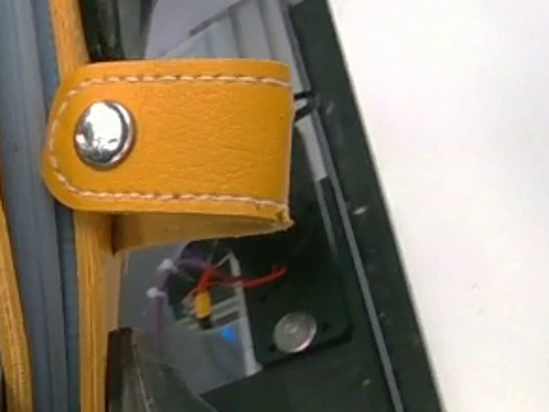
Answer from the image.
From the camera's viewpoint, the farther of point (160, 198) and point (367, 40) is point (367, 40).
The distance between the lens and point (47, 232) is 11 cm.
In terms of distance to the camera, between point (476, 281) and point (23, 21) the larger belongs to point (476, 281).
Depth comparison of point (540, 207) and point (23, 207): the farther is point (540, 207).
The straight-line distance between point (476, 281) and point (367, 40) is 25 cm.
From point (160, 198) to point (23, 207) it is 2 cm.
